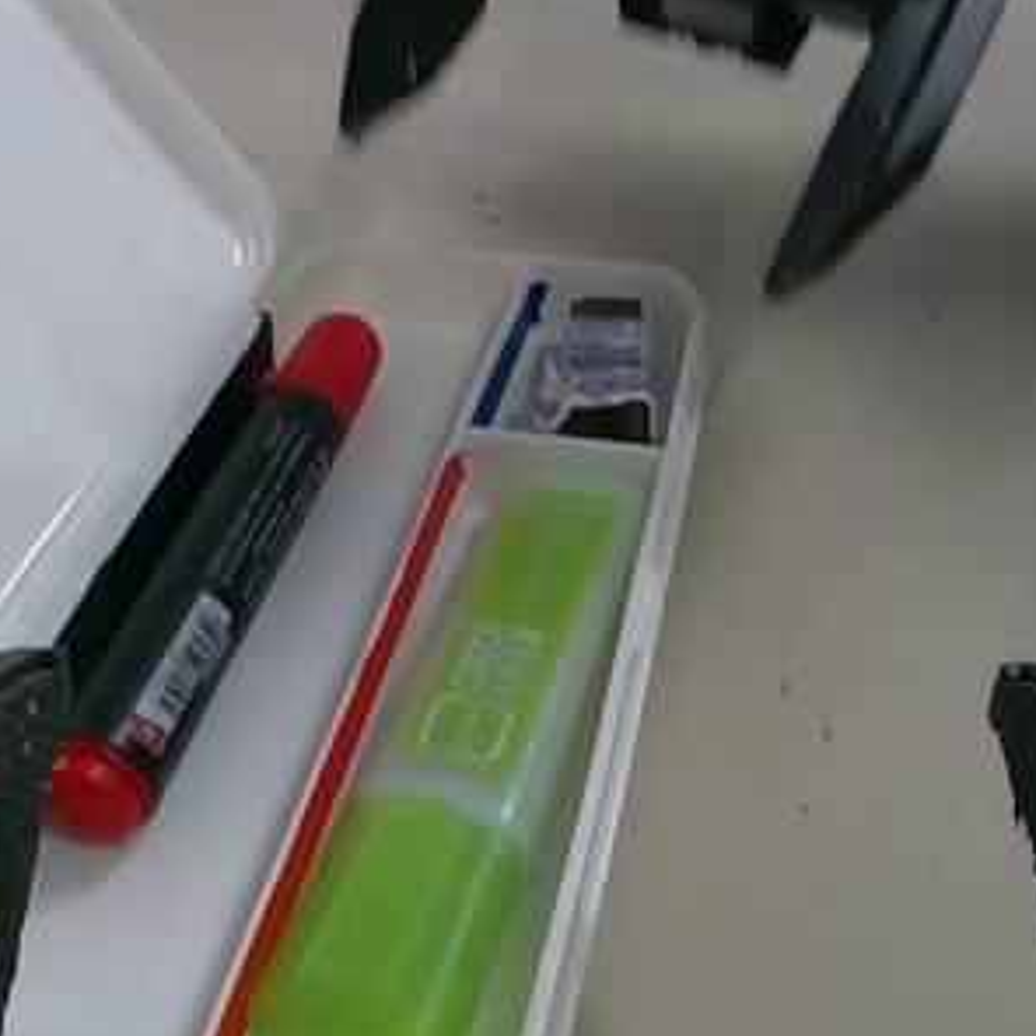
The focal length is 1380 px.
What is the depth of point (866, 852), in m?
0.19
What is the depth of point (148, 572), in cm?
22.8
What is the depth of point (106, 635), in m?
0.22
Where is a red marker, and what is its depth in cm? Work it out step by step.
Position in the image: (222, 575)
Opposite edges: (164, 550), (260, 601)
Span in pixels = sqrt((260 - 164)**2 + (601 - 550)**2) = 109 px
True span ~ 1.7 cm
Distance = focal length * true span / span in pixels = 1380 * 1.7 / 109 = 21.5 cm
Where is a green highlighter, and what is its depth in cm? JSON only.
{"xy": [453, 799], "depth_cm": 19.4}
